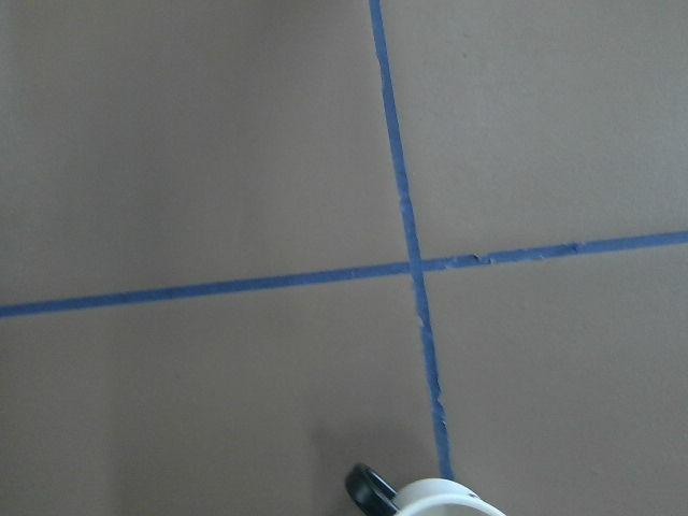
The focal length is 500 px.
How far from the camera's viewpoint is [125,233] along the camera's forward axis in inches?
16.80

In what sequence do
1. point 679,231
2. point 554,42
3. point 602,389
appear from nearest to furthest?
point 602,389 → point 679,231 → point 554,42

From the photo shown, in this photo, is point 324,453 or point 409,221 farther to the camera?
point 409,221

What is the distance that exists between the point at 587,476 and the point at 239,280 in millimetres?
303

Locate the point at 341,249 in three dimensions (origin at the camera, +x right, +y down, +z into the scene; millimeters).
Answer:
(-2, -8, 412)

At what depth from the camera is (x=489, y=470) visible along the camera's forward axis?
0.366 metres

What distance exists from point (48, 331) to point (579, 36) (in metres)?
0.524

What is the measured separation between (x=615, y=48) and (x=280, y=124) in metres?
0.304

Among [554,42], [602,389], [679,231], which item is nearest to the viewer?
[602,389]

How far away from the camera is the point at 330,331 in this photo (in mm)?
397

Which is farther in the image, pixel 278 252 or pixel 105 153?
pixel 105 153

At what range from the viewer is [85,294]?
41.6 cm

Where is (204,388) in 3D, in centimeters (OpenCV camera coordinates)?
(-10.9, 10.1, 39.2)

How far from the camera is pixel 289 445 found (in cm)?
37.9

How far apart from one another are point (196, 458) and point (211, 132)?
0.273 metres

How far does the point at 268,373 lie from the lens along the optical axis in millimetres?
392

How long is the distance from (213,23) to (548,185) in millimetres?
340

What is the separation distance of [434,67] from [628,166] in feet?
0.606

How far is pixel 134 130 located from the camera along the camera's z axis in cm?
45.0

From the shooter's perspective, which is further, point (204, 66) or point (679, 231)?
point (204, 66)

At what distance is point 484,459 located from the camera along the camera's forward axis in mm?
368

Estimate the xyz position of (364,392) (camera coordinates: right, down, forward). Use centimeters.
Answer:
(1.6, 10.2, 38.4)

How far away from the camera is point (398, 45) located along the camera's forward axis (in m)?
0.454
